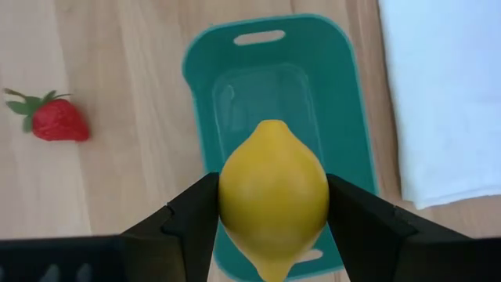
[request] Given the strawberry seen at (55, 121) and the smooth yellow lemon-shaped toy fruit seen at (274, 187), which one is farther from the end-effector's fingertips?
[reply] strawberry
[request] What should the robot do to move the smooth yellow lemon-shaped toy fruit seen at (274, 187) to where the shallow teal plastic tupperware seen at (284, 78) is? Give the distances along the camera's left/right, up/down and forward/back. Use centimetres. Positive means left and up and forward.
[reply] -1.9, 6.7, 12.3
